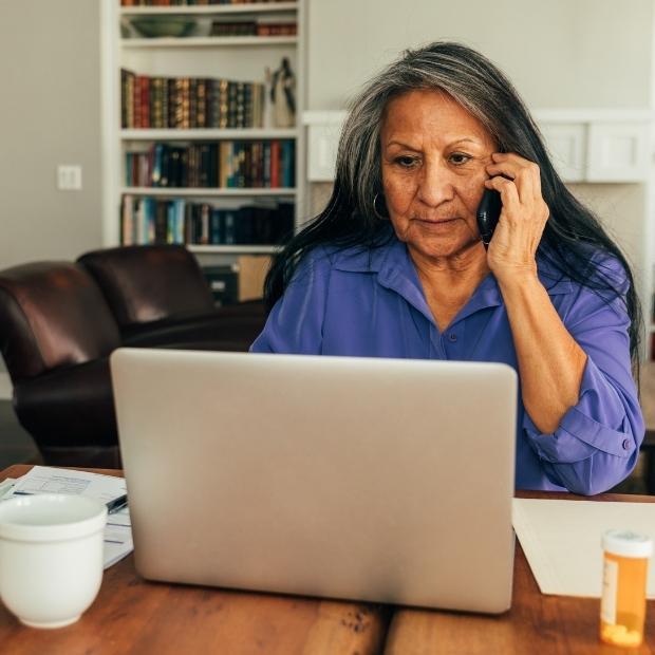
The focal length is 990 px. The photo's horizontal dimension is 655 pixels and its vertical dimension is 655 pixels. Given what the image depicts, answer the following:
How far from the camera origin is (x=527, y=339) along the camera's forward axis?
1.39m

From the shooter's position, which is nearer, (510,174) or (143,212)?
(510,174)

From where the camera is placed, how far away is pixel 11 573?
0.88 meters

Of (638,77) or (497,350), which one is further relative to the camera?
(638,77)

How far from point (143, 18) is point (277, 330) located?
4.32m

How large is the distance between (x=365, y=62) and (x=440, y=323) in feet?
12.6

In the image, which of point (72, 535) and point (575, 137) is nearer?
point (72, 535)

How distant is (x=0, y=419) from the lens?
16.4ft

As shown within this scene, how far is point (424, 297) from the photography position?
1.61 m

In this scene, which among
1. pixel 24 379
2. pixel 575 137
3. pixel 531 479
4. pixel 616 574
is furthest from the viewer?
pixel 575 137

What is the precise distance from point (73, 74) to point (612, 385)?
467 cm

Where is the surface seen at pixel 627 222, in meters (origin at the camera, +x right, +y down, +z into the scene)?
(1.54, -0.54, 5.07)

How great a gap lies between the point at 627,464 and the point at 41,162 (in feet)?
15.7

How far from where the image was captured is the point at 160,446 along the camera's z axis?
3.00 ft

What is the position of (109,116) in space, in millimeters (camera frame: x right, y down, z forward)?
(-1207, -1166, 5457)

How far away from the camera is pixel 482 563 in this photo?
2.92ft

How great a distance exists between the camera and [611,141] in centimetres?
496

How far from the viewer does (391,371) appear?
838 mm

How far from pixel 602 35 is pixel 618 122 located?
1.46ft

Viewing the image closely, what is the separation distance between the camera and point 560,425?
133 cm

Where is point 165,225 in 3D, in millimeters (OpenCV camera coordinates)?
(-919, -578, 5590)

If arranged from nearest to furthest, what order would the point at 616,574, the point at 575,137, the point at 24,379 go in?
the point at 616,574, the point at 24,379, the point at 575,137

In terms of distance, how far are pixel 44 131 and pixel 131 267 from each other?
163 cm
